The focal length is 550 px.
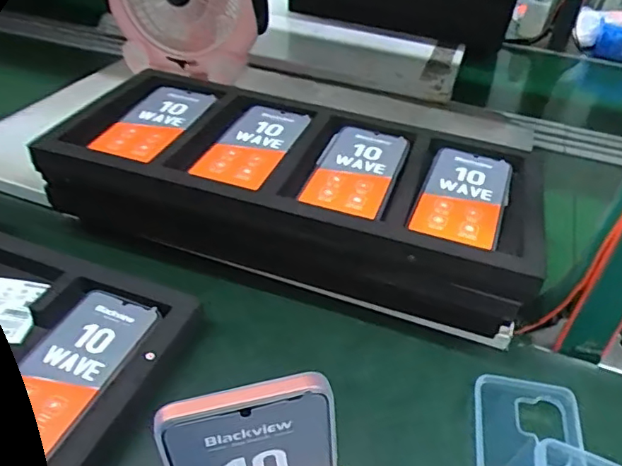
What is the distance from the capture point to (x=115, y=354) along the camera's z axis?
46.2cm

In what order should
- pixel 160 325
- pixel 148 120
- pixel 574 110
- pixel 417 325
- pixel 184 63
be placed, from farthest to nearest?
pixel 574 110
pixel 184 63
pixel 148 120
pixel 417 325
pixel 160 325

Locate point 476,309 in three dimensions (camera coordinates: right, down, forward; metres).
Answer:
(0.146, 0.067, 0.483)

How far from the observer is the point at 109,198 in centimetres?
55.3

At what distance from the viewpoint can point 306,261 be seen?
0.514 meters

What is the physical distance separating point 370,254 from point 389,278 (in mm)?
34

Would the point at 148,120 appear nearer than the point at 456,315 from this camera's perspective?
No

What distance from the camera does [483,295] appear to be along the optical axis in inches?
18.45

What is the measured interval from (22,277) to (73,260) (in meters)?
0.053

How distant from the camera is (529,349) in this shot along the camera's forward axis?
528 millimetres

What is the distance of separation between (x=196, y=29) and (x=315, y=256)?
1.930ft

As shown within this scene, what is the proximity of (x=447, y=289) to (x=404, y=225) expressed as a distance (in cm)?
6.7

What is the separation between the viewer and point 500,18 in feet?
3.942

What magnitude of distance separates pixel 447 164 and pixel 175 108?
1.024 ft

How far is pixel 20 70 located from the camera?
95.5cm

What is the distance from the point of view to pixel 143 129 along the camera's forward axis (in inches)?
22.92

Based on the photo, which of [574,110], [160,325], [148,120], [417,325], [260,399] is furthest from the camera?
[574,110]

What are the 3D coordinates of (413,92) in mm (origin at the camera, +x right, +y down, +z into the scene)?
(185, -253, 988)

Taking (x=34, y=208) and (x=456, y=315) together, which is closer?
(x=456, y=315)

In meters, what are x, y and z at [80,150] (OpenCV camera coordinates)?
(-0.221, -0.080, 0.527)

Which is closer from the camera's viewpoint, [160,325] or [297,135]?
[160,325]

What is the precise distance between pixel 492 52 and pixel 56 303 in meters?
1.096

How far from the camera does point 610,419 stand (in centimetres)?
47.8
